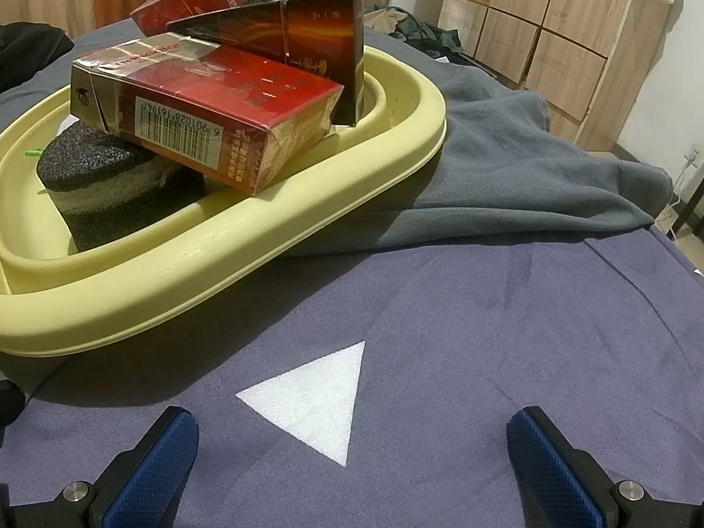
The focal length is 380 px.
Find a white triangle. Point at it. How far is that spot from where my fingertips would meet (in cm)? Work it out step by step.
Where the fingertips would meet: pixel (356, 407), depth ≈ 12.9 cm
White triangle: pixel (310, 402), depth ≈ 10.8 cm
Ahead = object depth - fingertip depth = 10.8 - 12.9 = -2.1 cm
Right of the fingertips ≈ -1.4 cm
Down from the fingertips ≈ -0.7 cm
Distance = √(ahead² + right² + down²) = √((-2.1)² + (-1.4)² + (-0.7)²) = 2.6 cm
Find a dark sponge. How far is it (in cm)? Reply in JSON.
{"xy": [78, 175], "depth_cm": 10.6}
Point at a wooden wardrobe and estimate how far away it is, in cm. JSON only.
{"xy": [545, 3], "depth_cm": 109.6}
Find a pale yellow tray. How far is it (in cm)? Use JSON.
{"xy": [99, 291], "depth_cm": 8.4}
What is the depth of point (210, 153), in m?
0.103
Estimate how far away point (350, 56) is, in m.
0.112
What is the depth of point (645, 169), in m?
0.178
